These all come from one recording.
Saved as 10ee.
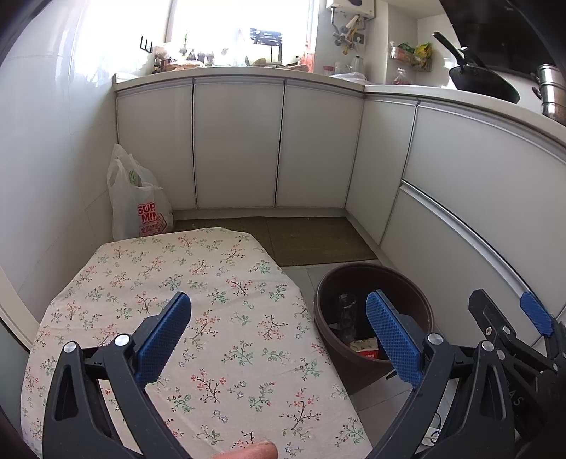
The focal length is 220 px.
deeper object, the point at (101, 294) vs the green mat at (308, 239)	The green mat at (308, 239)
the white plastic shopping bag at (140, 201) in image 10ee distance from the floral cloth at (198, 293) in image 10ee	62.9 centimetres
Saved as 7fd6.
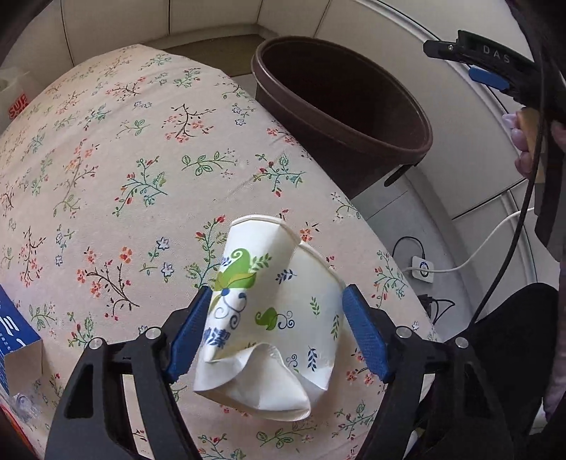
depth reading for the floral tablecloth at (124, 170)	14.4 centimetres
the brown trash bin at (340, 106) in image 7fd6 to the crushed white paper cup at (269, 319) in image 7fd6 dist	42.3 centimetres
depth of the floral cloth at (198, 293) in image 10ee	40.8 centimetres
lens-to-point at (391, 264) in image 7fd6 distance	17.5 centimetres
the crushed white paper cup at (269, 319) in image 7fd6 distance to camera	9.5 centimetres
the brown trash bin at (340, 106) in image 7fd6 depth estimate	37.1 centimetres
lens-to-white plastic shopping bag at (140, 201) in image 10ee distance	78.8 centimetres
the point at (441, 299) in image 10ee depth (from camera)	53.5 centimetres
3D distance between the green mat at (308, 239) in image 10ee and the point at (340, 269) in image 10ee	61.5 centimetres
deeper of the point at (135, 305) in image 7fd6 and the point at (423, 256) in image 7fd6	The point at (423, 256) in image 7fd6
